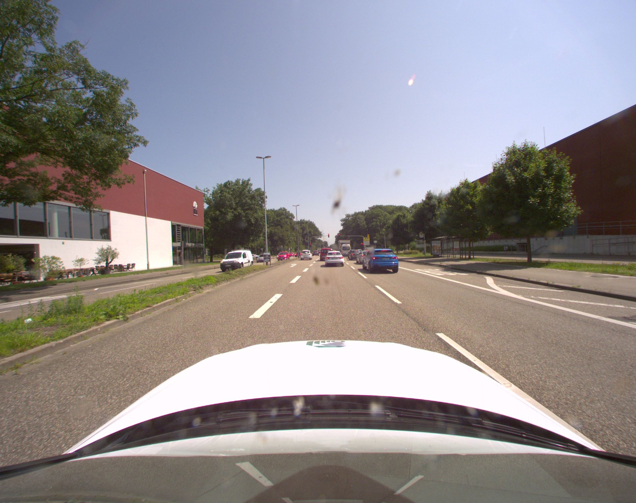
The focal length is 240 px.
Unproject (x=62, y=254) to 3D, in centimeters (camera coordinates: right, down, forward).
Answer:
(-2487, 42, 2275)

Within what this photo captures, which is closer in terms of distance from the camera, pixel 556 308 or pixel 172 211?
pixel 556 308

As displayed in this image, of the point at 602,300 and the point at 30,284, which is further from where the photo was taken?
the point at 30,284

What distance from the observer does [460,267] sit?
16.6 m

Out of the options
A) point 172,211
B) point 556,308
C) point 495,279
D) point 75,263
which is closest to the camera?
point 556,308

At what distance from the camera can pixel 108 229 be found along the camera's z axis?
27.7m

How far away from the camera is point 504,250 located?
30378 millimetres

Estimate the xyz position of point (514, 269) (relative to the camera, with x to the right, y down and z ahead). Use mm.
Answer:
(11212, 1124, 13905)

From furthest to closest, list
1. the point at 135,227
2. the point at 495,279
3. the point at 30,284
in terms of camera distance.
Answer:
the point at 135,227 > the point at 30,284 > the point at 495,279

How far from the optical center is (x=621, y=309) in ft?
18.9

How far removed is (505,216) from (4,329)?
2225 cm

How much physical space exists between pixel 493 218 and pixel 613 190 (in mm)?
14905

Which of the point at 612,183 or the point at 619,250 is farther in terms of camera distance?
the point at 612,183

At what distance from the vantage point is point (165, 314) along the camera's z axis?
598 cm

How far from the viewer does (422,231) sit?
30.6 m

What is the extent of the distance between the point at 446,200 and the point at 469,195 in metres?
3.37

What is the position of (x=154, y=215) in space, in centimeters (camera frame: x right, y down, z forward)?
(-2476, -509, 3508)

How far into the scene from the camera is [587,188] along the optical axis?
76.2ft

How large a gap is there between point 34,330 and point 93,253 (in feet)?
97.6

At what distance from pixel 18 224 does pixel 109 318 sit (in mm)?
25411

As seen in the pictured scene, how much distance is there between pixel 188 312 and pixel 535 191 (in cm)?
1996

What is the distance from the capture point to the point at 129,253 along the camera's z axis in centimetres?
3042

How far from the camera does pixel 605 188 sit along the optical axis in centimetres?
2179
